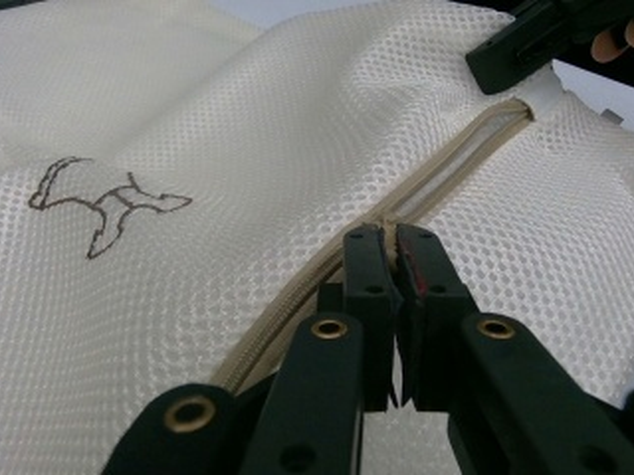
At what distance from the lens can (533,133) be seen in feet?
0.63

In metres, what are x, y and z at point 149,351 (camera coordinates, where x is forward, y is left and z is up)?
(0.128, 0.048, -0.033)

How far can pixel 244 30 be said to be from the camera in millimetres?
353

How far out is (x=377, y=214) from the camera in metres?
0.14

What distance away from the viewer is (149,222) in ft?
0.62

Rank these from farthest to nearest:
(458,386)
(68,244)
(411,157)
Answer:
(68,244), (411,157), (458,386)

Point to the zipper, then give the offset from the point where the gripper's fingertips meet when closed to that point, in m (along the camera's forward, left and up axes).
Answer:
(440, 173), offset (0.051, -0.031, 0.032)

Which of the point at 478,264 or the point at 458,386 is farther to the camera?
the point at 478,264

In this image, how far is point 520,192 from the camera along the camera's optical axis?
0.17 meters

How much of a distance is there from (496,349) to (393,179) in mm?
99

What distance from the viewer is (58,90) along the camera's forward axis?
289mm

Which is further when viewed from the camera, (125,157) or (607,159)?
(125,157)

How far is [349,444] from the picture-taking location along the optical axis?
50 millimetres

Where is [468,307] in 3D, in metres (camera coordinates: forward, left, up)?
(0.074, -0.027, -0.012)

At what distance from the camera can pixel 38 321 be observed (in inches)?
6.96

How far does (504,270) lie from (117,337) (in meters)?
0.13

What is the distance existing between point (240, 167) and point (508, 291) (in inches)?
5.63

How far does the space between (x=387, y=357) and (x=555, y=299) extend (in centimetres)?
8.3
